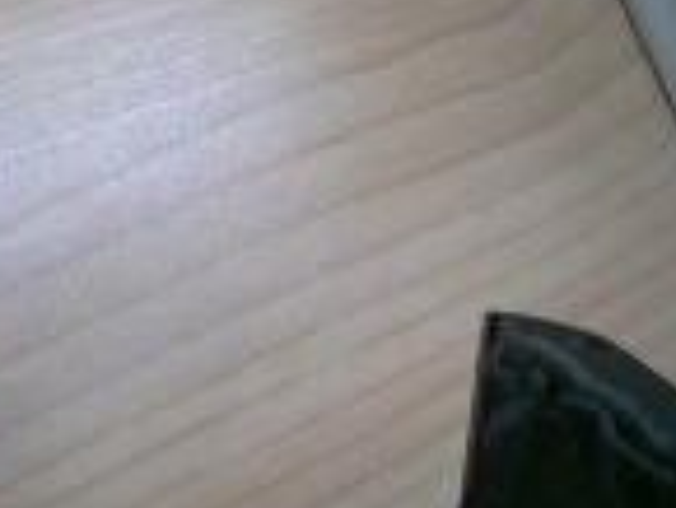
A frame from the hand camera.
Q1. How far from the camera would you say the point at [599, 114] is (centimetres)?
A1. 18 cm

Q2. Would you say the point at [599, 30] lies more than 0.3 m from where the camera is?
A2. no

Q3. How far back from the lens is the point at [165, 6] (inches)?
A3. 6 in

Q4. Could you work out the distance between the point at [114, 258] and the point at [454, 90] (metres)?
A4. 0.06 m

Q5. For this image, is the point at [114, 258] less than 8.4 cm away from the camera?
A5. no

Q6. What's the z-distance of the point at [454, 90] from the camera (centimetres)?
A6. 17 cm

